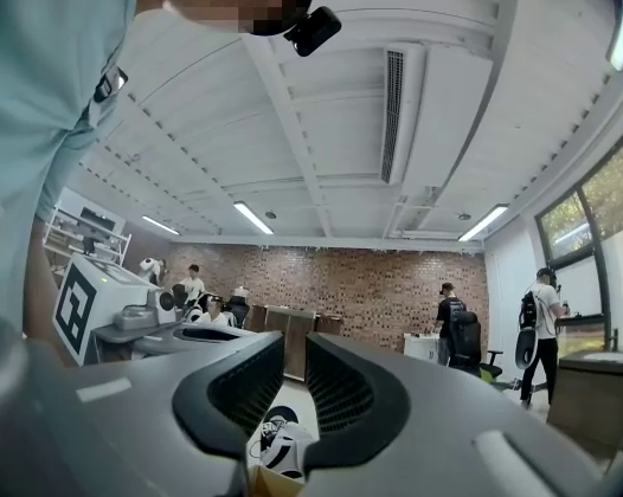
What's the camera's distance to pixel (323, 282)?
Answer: 3763 mm.
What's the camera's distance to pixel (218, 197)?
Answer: 3076 mm.
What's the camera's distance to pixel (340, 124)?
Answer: 1659 mm.
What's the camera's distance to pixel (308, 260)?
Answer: 4007 mm.
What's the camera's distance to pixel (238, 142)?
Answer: 1959 mm.
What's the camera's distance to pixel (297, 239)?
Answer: 4202 mm.
